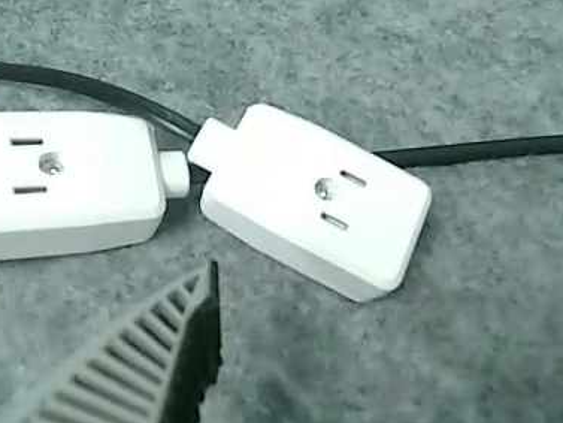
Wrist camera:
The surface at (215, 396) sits 14.3 cm from the camera.
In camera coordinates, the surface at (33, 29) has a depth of 16.7 cm.
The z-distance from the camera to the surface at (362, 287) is 14.2 cm.
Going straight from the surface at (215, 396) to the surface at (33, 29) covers 10.0 cm.
